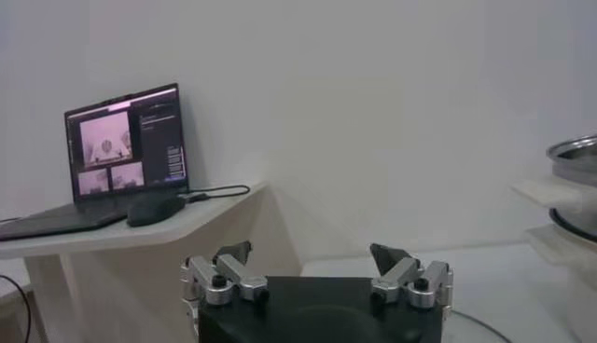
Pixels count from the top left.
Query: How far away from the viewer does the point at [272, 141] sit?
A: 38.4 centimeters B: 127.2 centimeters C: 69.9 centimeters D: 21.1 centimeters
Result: C: 69.9 centimeters
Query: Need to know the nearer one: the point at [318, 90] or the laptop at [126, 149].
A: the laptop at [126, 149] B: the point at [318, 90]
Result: B: the point at [318, 90]
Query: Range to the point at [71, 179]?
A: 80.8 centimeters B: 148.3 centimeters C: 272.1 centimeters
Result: A: 80.8 centimeters
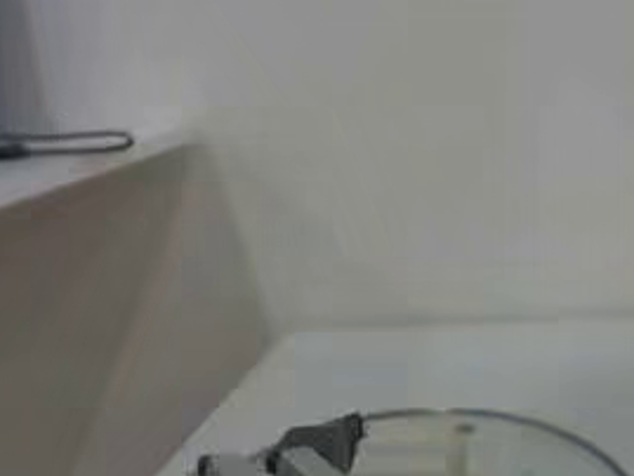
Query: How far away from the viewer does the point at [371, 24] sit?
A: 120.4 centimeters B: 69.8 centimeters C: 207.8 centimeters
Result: B: 69.8 centimeters
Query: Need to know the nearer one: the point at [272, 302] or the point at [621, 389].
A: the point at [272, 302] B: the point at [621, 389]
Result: B: the point at [621, 389]
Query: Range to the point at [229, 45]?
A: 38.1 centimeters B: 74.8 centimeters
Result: B: 74.8 centimeters
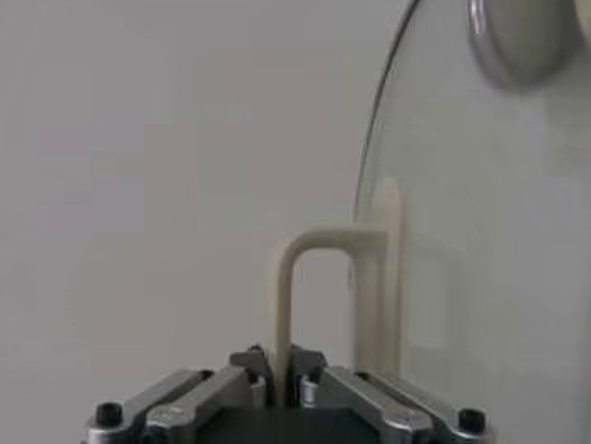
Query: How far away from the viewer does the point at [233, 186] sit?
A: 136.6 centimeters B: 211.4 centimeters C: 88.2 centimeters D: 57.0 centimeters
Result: D: 57.0 centimeters
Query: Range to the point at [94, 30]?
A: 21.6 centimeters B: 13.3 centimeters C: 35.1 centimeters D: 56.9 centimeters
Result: D: 56.9 centimeters
